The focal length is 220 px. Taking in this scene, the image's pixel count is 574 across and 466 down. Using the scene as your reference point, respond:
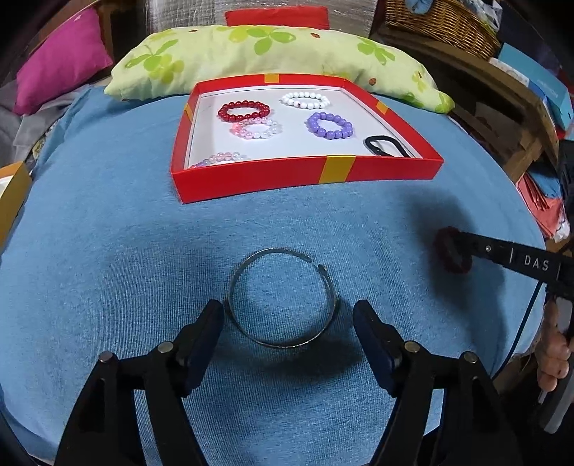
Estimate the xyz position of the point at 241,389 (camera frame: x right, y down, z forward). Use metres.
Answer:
(-0.025, 0.079, 0.101)

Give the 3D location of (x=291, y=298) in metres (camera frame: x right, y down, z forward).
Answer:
(0.003, 0.031, 0.128)

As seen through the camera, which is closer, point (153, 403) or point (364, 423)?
point (153, 403)

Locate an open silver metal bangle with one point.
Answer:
(282, 298)

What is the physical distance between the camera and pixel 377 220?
0.162 metres

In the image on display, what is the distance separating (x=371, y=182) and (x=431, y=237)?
0.243 feet

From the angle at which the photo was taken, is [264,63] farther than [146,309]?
Yes

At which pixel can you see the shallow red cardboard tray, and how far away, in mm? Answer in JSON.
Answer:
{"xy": [251, 179], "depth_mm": 155}

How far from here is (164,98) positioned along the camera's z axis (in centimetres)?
30.4

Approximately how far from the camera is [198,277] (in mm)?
128

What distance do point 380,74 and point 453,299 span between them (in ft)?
1.408

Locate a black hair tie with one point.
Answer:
(386, 145)

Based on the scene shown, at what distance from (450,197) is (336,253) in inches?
6.81

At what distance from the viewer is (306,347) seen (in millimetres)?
115

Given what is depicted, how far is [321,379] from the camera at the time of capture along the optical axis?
0.349ft

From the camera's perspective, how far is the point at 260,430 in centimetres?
9.1

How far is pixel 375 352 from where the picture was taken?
8.0 cm

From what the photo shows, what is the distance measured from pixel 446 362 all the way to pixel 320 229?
0.381ft

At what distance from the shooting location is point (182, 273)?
0.129 meters

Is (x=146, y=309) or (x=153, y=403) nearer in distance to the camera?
(x=153, y=403)
